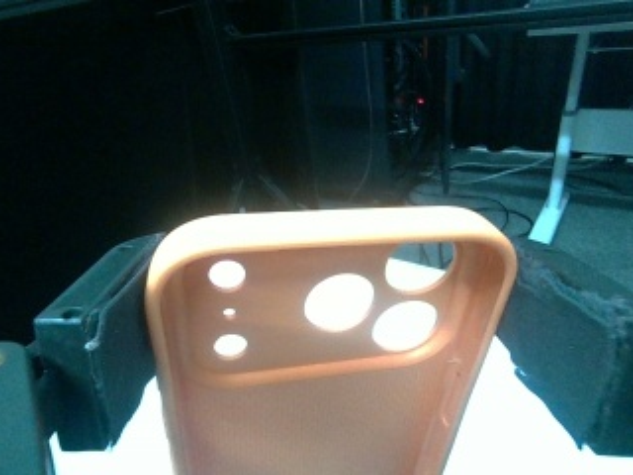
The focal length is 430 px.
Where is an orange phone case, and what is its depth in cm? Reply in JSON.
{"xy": [305, 390], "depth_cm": 9.3}
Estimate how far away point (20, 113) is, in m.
0.99
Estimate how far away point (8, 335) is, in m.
1.06
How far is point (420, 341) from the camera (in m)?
0.09
